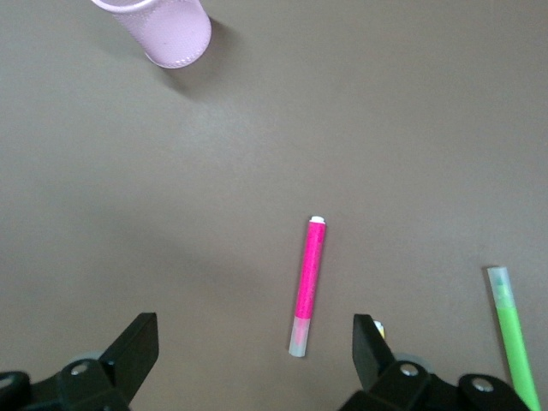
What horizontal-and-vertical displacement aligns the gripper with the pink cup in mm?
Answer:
left 95 millimeters / up 214 millimeters
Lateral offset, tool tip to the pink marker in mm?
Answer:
right 40 millimeters
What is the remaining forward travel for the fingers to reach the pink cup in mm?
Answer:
159 millimeters
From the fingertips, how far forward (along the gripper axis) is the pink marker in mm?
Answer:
149 millimeters
